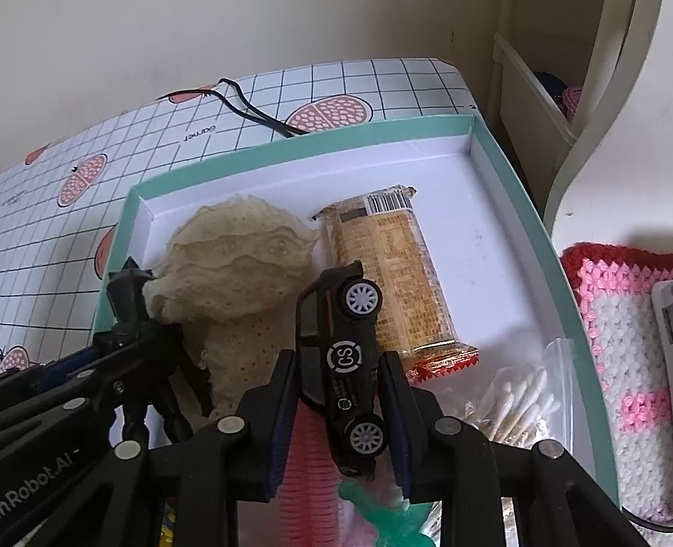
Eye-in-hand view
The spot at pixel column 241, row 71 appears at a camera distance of 373 millimetres.
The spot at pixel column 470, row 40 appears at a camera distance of 324 millimetres.
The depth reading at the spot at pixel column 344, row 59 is 363 millimetres.
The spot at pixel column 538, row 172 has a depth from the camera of 285 millimetres.
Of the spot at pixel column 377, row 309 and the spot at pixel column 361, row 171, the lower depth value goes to the spot at pixel column 377, row 309.
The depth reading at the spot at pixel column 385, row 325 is 137 millimetres.
